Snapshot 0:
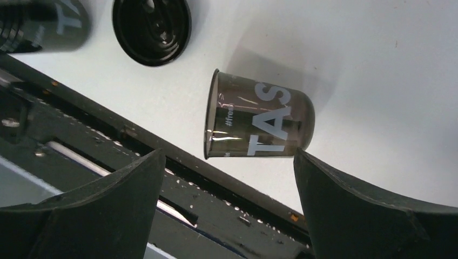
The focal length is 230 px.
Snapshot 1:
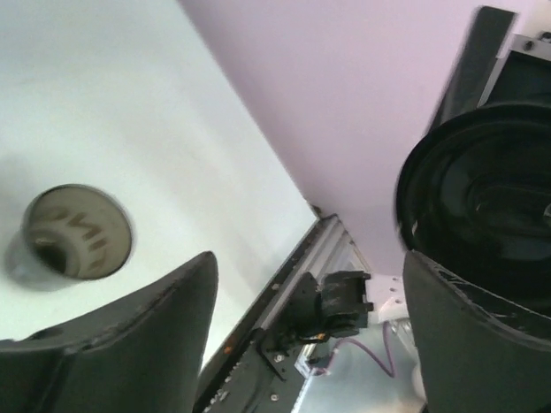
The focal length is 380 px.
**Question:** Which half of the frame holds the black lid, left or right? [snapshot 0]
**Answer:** left

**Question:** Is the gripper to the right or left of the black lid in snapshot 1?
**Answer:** left

